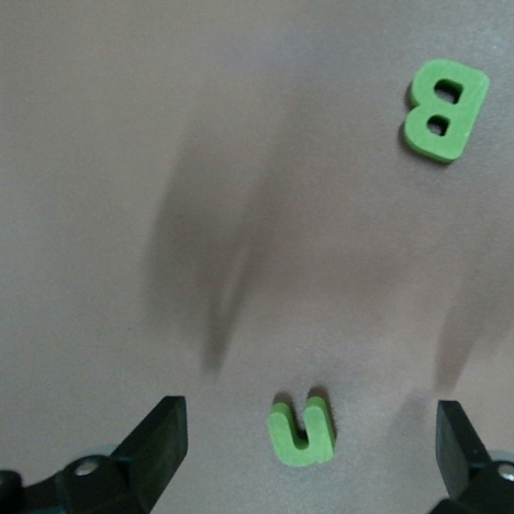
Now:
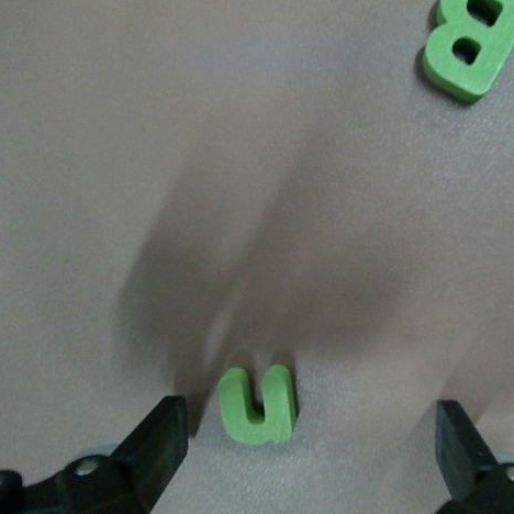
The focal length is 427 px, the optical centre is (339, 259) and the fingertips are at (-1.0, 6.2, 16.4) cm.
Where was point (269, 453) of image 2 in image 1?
[315, 472]
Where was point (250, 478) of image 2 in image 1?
[302, 495]
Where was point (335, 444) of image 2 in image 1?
[370, 458]
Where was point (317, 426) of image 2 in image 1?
[354, 445]
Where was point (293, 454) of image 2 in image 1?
[336, 470]
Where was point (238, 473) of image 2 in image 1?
[291, 492]
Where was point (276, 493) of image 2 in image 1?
[325, 506]
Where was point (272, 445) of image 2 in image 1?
[317, 465]
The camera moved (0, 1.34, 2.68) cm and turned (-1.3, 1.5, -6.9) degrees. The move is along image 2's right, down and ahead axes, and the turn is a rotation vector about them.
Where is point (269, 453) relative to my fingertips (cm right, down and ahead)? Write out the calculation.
In image 1: (315, 472)
Lens distortion: small, but the parallax is too slight for a reliable depth
Depth ≈ 14.8 cm
Right of the camera = (x − centre x) × depth / focal length = (269 − 339) × 14.8 / 427 = -2.4 cm
Down from the camera = (y − centre y) × depth / focal length = (453 − 259) × 14.8 / 427 = 6.7 cm
Offset = (right, down, depth) − fingertips = (-2.4, 6.7, 14.8) − (-1.0, 6.2, 16.4) = (-1.4, 0.5, -1.6) cm
Would closing now pinch that exact spot? yes
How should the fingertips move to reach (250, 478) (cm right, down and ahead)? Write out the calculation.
In image 1: (302, 495)
Lens distortion: small
Corrected for the turn = (302, 495) rotated by (1.3, -1.5, 6.9) degrees = (264, 477)
Shift in x = 264 − 250 = 14 px
Pixels from centre = 264 − 339 = -75 px
Depth = (focal length × move right − pixels from centre × move ahead) / shift = (427 × 0 − (-75) × 2.68) / 14 = (0 − (-201)) / 14 = 201 / 14 = 14.4 cm
Right of the camera = (x − centre x) × depth / focal length = (250 − 339) × 14.4 / 427 = -3.0 cm
Down from the camera = (y − centre y) × depth / focal length = (478 − 259) × 14.4 / 427 = 7.4 cm
Offset = (right, down, depth) − fingertips = (-3.0, 7.4, 14.4) − (-1.0, 6.2, 16.4) = (-2.0, 1.2, -2.0) cm
Would closing now pinch that exact spot? maybe
